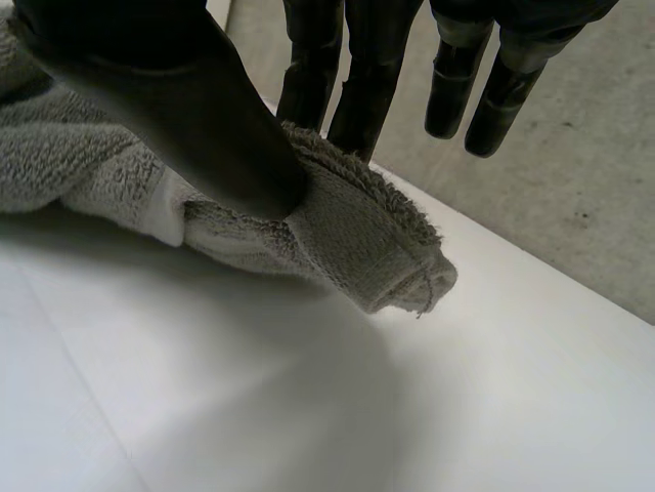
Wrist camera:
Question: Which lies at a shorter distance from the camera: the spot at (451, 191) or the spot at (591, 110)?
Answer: the spot at (591, 110)

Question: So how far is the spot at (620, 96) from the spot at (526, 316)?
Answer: 29.5 cm

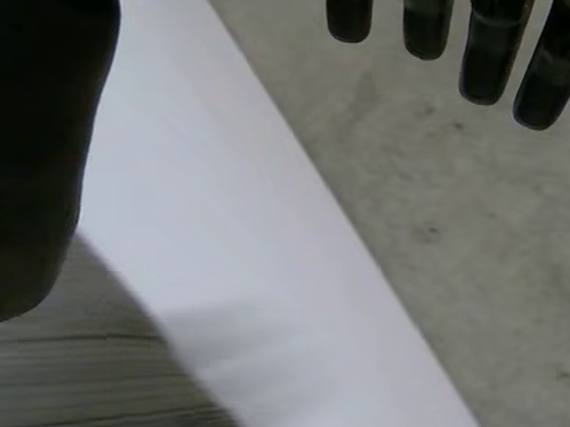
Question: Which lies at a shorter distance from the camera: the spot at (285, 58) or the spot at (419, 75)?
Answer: the spot at (419, 75)

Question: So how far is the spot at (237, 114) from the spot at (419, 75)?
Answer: 21.1 cm

